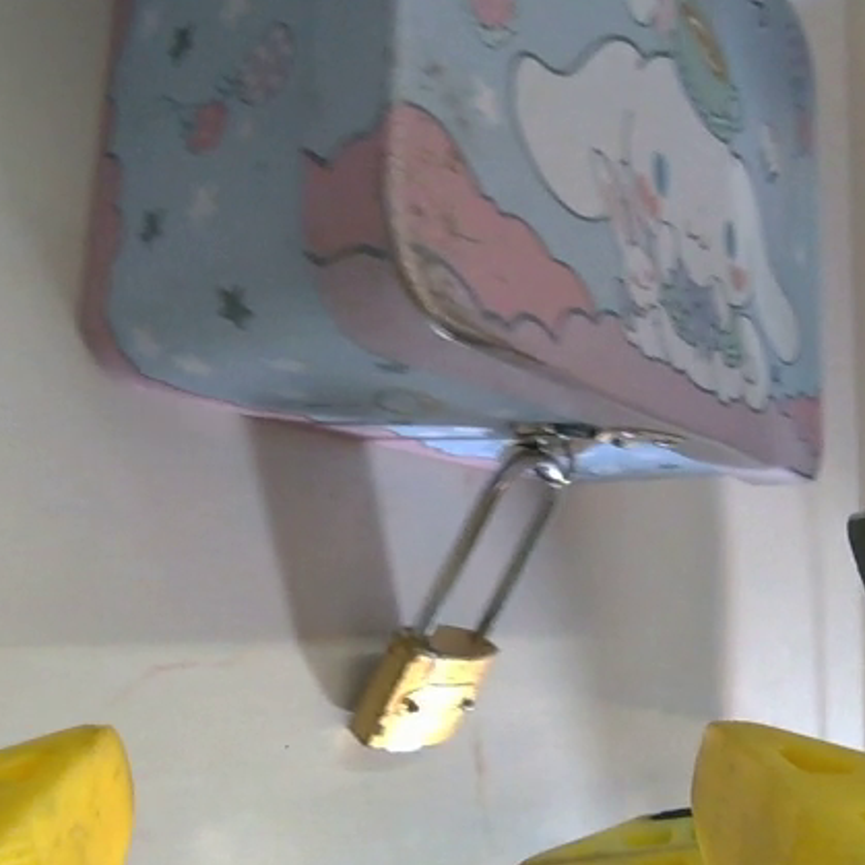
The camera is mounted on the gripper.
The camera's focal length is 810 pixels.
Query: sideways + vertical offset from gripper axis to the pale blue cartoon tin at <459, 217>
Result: For a straight-on approach to the pale blue cartoon tin at <459, 217>, shift the end effector 0.6 cm right and 5.6 cm up.
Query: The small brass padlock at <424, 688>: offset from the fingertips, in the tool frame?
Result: In the end effector's own frame, reaching the small brass padlock at <424, 688> takes a move of 0.4 cm right, 4.8 cm down and 6.8 cm forward.
